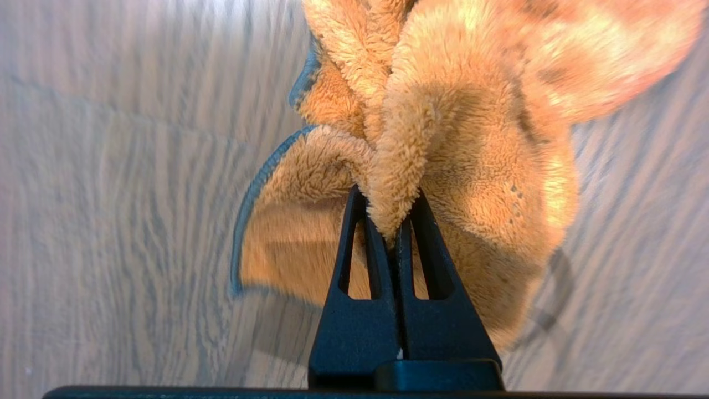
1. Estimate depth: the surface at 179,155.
17.8 cm
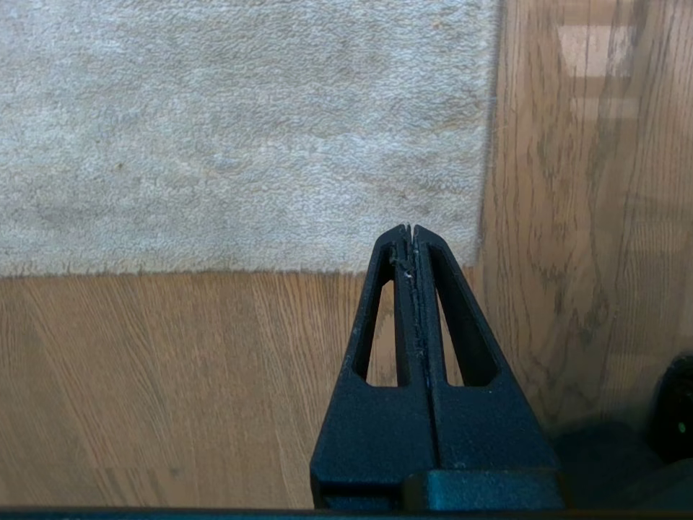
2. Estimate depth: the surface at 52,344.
56.8 cm
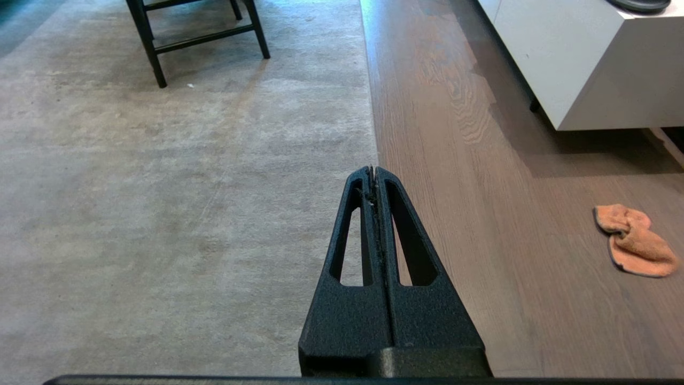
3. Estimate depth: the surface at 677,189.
92.5 cm
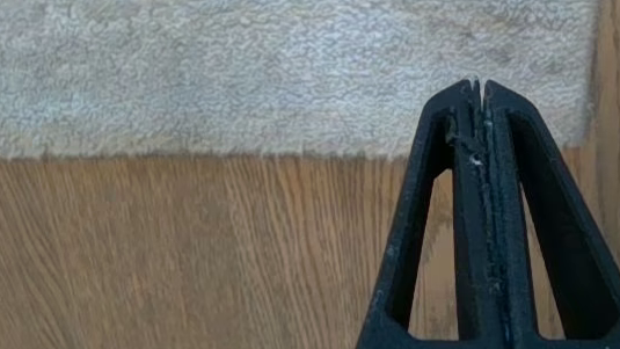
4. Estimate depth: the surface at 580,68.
42.3 cm
